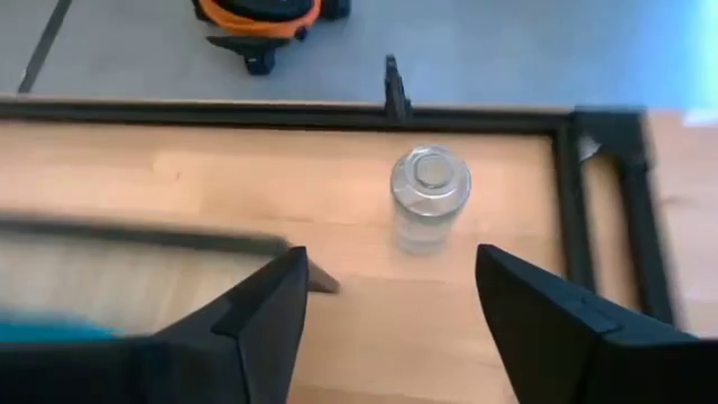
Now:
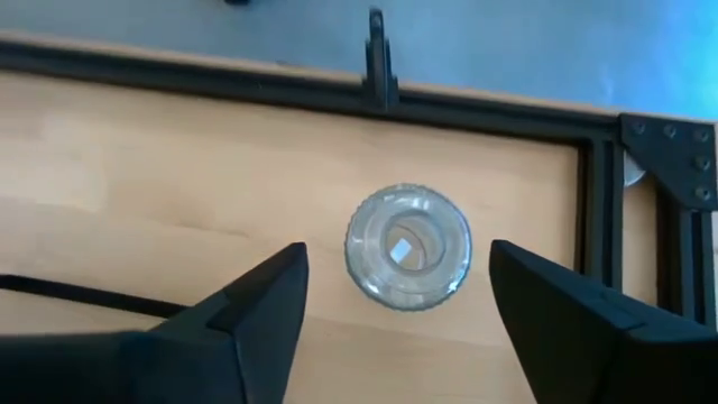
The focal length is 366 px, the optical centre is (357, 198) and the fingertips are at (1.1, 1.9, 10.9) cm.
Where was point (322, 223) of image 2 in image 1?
[367, 208]
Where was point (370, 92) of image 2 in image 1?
[391, 113]
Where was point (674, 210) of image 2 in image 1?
[626, 171]
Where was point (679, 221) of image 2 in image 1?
[629, 180]
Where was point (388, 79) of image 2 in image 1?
[404, 102]
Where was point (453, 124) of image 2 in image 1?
[454, 129]
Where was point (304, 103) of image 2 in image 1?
[342, 125]
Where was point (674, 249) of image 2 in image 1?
[631, 200]
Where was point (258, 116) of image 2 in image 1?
[309, 137]
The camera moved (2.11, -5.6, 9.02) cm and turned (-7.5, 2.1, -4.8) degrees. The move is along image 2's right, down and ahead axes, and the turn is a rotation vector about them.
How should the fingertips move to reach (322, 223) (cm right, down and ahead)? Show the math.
Same point in image 1: (367, 208)
Lens distortion: small
With the camera's turn undone = (367, 208) rotated by (7.5, -2.1, 4.8) degrees = (355, 160)
Disparity in y = 160 − 223 = -63 px
Pixels from centre = 160 − 198 = -38 px
Depth = (focal length × move down − pixels from centre × move ahead) / disparity = (366 × (-5.6) − (-38) × 9.02) / (-63) = (-2049.6 − (-342.76)) / (-63) = -1706.84 / (-63) = 27.1 cm
Right of the camera = (x − centre x) × depth / focal length = (322 − 357) × 27.1 / 366 = -2.6 cm
Down from the camera = (y − centre y) × depth / focal length = (223 − 198) × 27.1 / 366 = 1.9 cm
Offset = (right, down, depth) − fingertips = (-2.6, 1.9, 27.1) − (1.1, 1.9, 10.9) = (-3.7, 0.0, 16.2) cm
Is that point where the fingertips would close? no
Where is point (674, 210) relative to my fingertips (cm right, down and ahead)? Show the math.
Same point in image 1: (626, 171)
Lens distortion: small
With the camera's turn undone = (626, 171) rotated by (7.5, -2.1, 4.8) degrees = (613, 145)
Disparity in y = 145 − 210 = -65 px
Pixels from centre = 145 − 198 = -53 px
Depth = (focal length × move down − pixels from centre × move ahead) / disparity = (366 × (-5.6) − (-53) × 9.02) / (-65) = (-2049.6 − (-478.06)) / (-65) = -1571.54 / (-65) = 24.2 cm
Right of the camera ≈ 21.2 cm
Down from the camera ≈ 0.8 cm
Offset = (right, down, depth) − fingertips = (21.2, 0.8, 24.2) − (1.1, 1.9, 10.9) = (20.1, -1.1, 13.3) cm
Is that point where the fingertips would close? no
